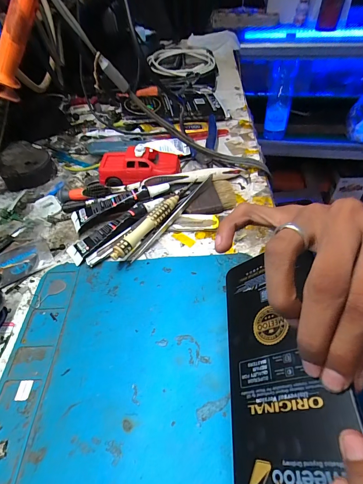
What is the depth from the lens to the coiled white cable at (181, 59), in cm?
59.2
